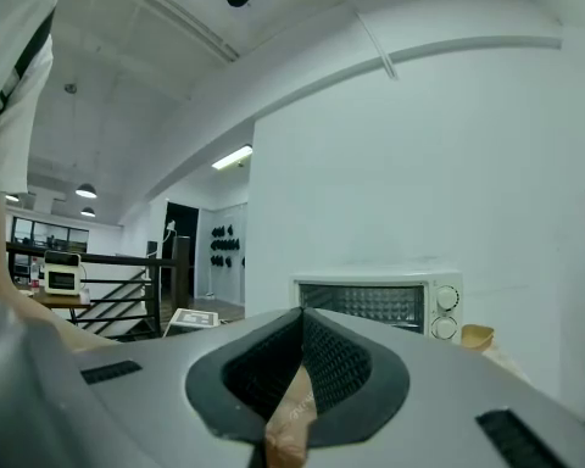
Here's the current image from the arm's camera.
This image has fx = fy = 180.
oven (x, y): (x=377, y=304)
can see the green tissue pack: nope
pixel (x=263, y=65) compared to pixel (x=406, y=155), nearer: pixel (x=406, y=155)
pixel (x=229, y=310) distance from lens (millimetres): 3260
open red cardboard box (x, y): open red cardboard box not found
